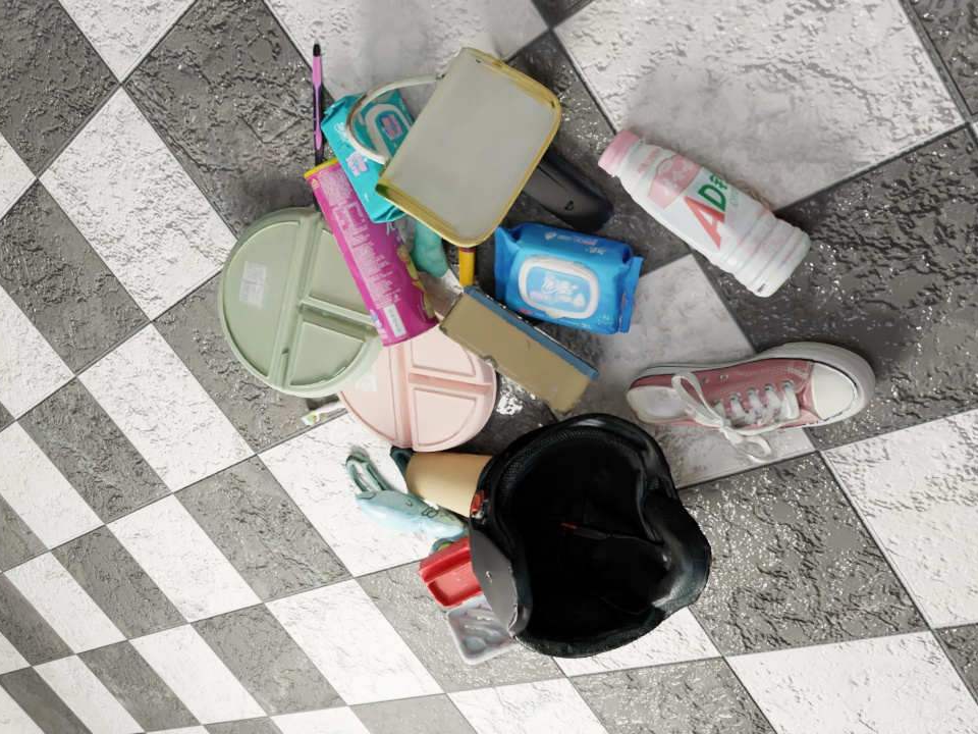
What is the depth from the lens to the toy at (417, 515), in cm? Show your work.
Edge pixels: (356, 501), (466, 526)
Real size across the view ≈ 14.6 cm
Apparent size = √((466 - 356)² + (526 - 501)²) = 113 px
Focal length ≈ 930 px
Depth = focal length × real size / apparent size = 930 × 14.6 / 113 = 120.2 cm
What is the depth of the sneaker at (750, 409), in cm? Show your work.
Edge pixels: (636, 417), (874, 377)
Real size across the view ≈ 23.9 cm
Apparent size = √((874 - 636)² + (417 - 377)²) = 241 px
Depth = focal length × real size / apparent size = 930 × 23.9 / 241 = 92.2 cm
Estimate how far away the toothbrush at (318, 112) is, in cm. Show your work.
Edge pixels: (316, 42), (320, 164)
Real size across the view ≈ 13.4 cm
Apparent size = √((320 - 316)² + (164 - 42)²) = 122 px
Depth = focal length × real size / apparent size = 930 × 13.4 / 122 = 102.1 cm
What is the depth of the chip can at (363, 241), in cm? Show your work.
Edge pixels: (331, 159), (413, 337)
Real size across the view ≈ 21.6 cm
Apparent size = √((413 - 331)² + (337 - 159)²) = 196 px
Depth = focal length × real size / apparent size = 930 × 21.6 / 196 = 102.5 cm
